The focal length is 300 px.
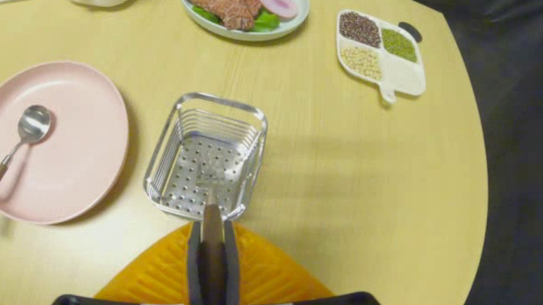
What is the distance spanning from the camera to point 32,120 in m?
0.248

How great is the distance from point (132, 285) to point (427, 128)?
42.7 centimetres

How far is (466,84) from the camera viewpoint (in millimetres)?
467

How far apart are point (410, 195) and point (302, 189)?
14.9 cm

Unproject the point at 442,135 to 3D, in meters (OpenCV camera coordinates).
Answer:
(0.264, -0.017, 0.399)

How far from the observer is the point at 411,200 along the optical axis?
0.344 meters

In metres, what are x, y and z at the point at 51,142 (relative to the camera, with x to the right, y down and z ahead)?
(-0.240, -0.004, 0.261)

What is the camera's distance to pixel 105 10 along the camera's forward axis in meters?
0.343

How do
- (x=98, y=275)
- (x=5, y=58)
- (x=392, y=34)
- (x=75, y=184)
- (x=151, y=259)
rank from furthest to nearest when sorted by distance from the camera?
1. (x=392, y=34)
2. (x=5, y=58)
3. (x=75, y=184)
4. (x=98, y=275)
5. (x=151, y=259)

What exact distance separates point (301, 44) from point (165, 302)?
1.321ft

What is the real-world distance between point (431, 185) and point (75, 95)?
47.0 centimetres

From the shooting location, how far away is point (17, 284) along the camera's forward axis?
0.630ft

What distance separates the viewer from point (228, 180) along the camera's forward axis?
29.3 centimetres

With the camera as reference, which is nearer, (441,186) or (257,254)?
(257,254)

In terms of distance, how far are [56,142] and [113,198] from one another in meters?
0.101

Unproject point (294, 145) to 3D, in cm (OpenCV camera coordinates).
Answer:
(2.6, -0.8, 33.7)

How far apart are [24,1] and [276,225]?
0.569 meters

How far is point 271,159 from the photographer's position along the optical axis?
324 mm

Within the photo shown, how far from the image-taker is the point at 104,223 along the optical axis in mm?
252

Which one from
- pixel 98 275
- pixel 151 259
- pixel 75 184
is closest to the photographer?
pixel 151 259

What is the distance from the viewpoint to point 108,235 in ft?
0.816

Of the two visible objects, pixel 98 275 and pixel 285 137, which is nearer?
pixel 98 275
